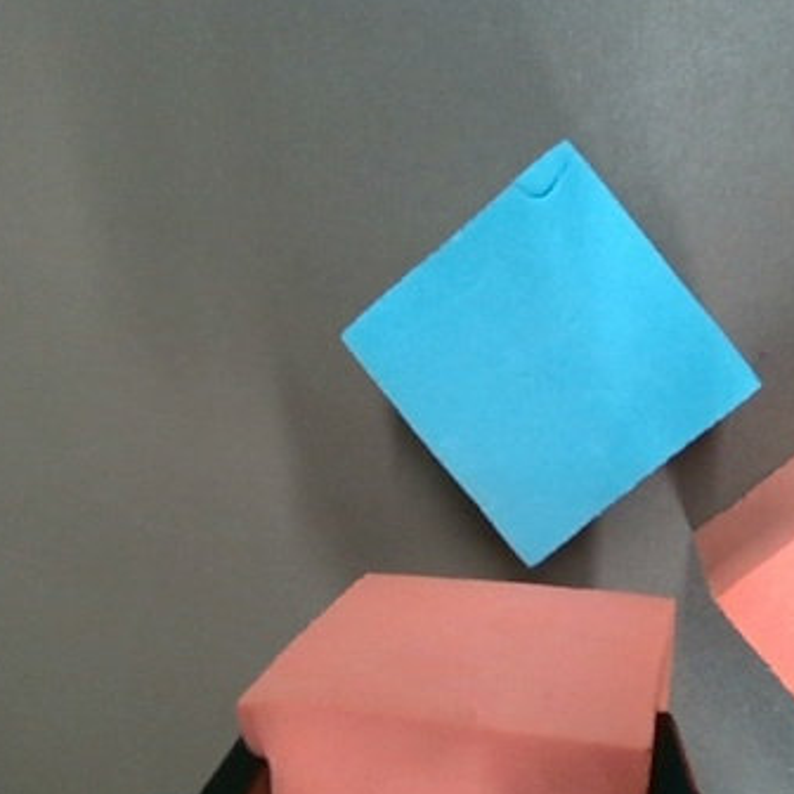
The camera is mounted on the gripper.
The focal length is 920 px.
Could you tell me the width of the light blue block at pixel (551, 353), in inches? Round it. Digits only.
2
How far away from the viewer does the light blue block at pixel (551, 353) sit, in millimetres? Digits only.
178
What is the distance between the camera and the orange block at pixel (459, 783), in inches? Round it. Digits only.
5
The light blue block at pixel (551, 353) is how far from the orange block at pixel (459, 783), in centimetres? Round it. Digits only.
8
